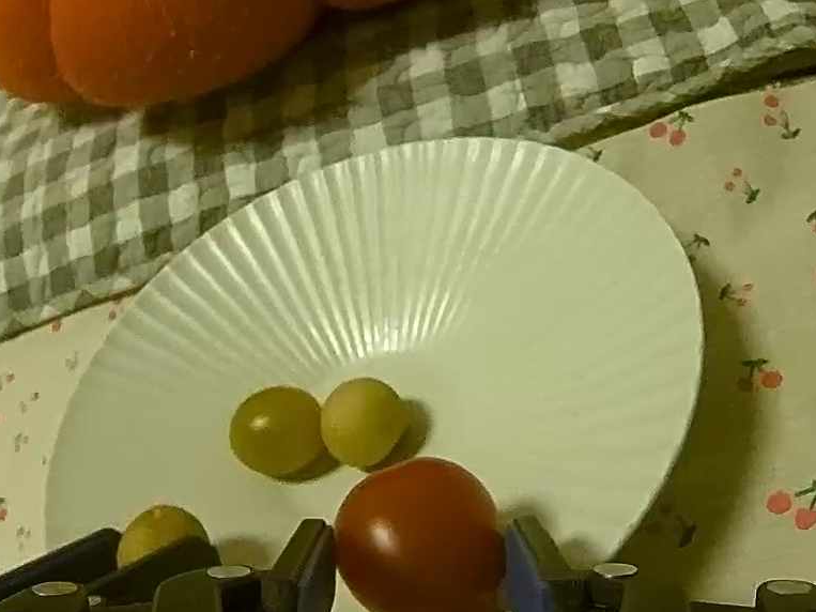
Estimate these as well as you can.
Question: If the column index for the red tomato at x=420, y=545 were accidentally copied from the green grape at x=274, y=430, would it be too small or too large, with columns numbered left to right?
Answer: too small

Question: Copying the photo's arrangement of the red tomato at x=420, y=545 and the green grape at x=274, y=430 onto a shelf, which side would the red tomato at x=420, y=545 occupy, right or left?
Answer: right

Question: Counting pixel rows from the top of the image, which of the small tan fruit at x=365, y=422 or the red tomato at x=420, y=545 has the lower row index?
Answer: the small tan fruit

